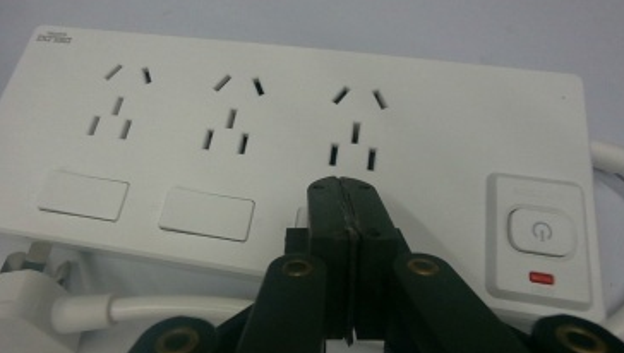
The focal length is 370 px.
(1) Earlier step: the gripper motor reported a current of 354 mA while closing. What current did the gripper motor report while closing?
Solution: 354 mA
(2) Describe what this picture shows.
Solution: A dark gripper with closed jaws is over a white power strip that has three sets of socket holes, a power switch and a red indicator, with white cables nearby.
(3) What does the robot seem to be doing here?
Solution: Operating a power strip
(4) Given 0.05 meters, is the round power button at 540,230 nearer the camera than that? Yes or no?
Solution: No
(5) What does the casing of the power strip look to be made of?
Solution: White plastic
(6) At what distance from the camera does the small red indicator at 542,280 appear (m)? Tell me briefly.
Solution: That's 0.105 meters.
